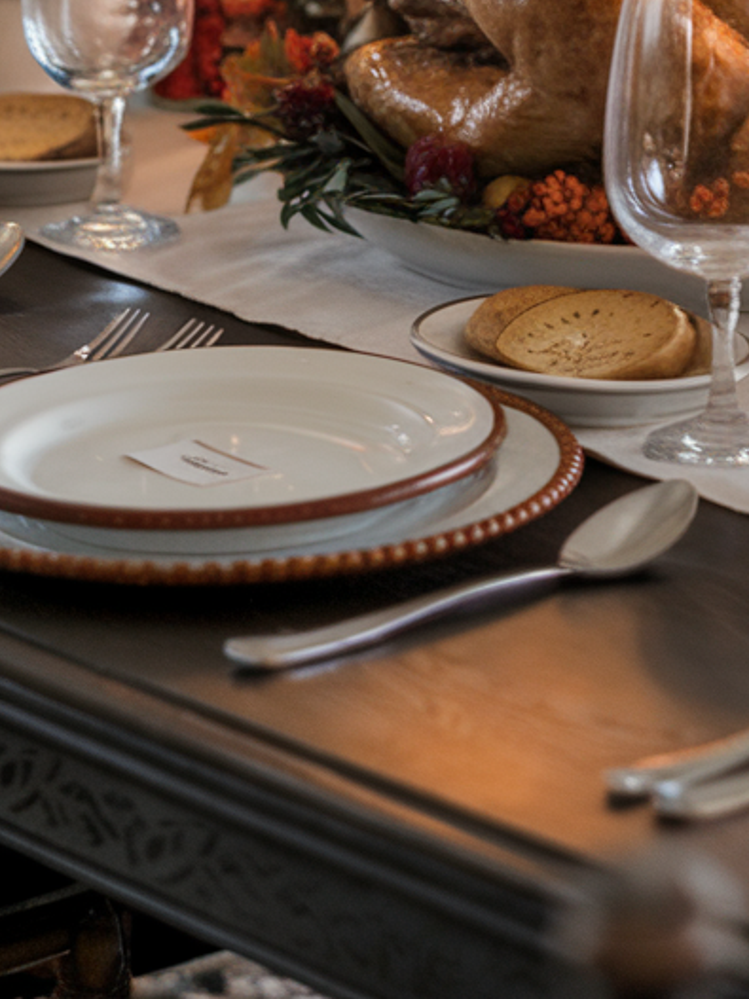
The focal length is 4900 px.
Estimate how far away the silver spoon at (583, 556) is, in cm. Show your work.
Edges: (241, 669), (697, 502)
Actual span across the line of sight ~ 18.5 cm
Apparent span = sqrt((697 - 241)**2 + (669 - 502)**2) = 486 px
Distance from the camera = focal length * actual span / apparent span = 4900 * 18.5 / 486 = 186.5 cm
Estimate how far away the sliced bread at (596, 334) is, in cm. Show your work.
Edges: (499, 336), (695, 336)
Actual span across the line of sight ~ 8.2 cm
Apparent span = 695 - 499 = 196 px
Distance from the camera = focal length * actual span / apparent span = 4900 * 8.2 / 196 = 205.0 cm
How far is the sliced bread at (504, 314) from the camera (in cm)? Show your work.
Edges: (464, 342), (577, 289)
Actual span across the line of sight ~ 5.3 cm
Apparent span = sqrt((577 - 464)**2 + (342 - 289)**2) = 125 px
Distance from the camera = focal length * actual span / apparent span = 4900 * 5.3 / 125 = 207.8 cm
